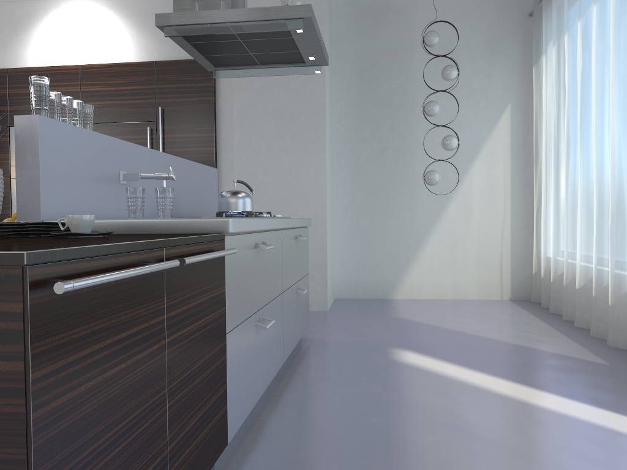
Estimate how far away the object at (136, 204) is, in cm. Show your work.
Edge pixels: (135, 187), (135, 218)
Actual size ≈ 12.1 cm
Apparent size = 218 - 187 = 31 px
Focal length ≈ 540 px
Distance = focal length · actual size / apparent size = 540 · 12.1 / 31 = 210.8 cm
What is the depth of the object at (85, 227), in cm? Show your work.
Edge pixels: (51, 232), (111, 232)
Actual size ≈ 17.9 cm
Apparent size = 111 - 51 = 60 px
Distance = focal length · actual size / apparent size = 540 · 17.9 / 60 = 161.1 cm
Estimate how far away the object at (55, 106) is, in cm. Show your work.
Edge pixels: (55, 91), (55, 119)
Actual size ≈ 11.2 cm
Apparent size = 119 - 91 = 28 px
Distance = focal length · actual size / apparent size = 540 · 11.2 / 28 = 216.0 cm
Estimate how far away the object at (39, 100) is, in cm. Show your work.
Edge pixels: (39, 84), (39, 115)
Actual size ≈ 11.8 cm
Apparent size = 115 - 84 = 31 px
Distance = focal length · actual size / apparent size = 540 · 11.8 / 31 = 205.5 cm
